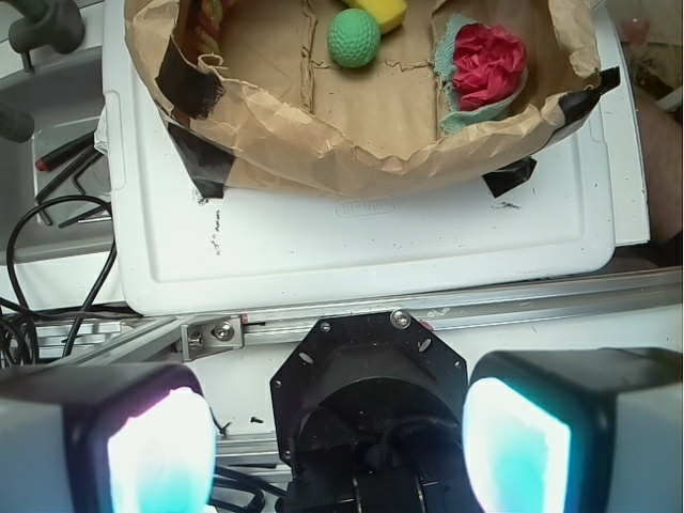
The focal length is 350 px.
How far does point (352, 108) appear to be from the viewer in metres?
0.301

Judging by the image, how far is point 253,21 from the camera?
0.295 metres

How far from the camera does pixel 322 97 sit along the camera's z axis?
11.84 inches

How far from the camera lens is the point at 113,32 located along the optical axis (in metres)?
0.298

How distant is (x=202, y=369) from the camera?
0.319 m

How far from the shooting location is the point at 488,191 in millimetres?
298

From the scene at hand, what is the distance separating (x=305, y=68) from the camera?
0.980 ft

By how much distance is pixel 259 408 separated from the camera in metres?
0.317

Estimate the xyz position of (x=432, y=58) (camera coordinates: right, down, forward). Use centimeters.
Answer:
(9.3, -17.6, 29.8)

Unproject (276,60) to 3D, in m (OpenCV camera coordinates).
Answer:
(-0.042, -0.174, 0.299)
